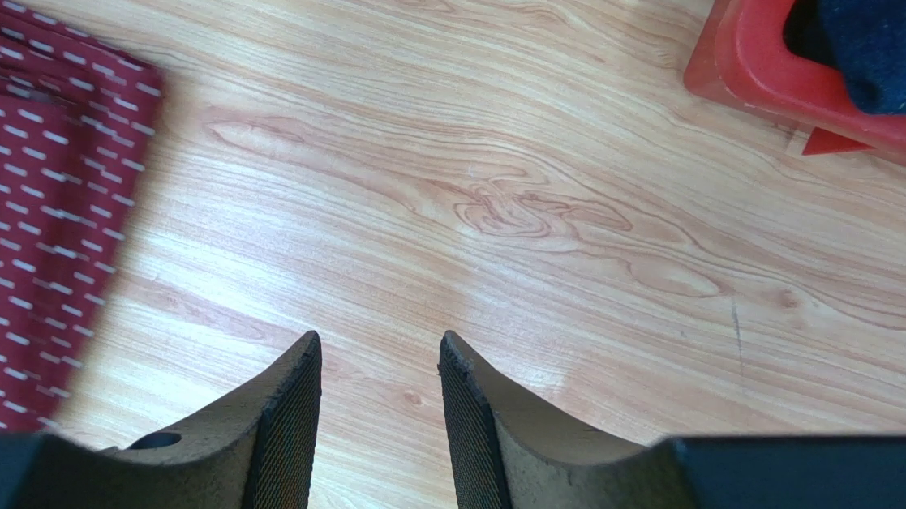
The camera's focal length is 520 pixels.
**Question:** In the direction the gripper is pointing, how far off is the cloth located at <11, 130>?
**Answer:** Approx. 130 mm.

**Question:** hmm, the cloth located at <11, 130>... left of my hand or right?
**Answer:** Left.

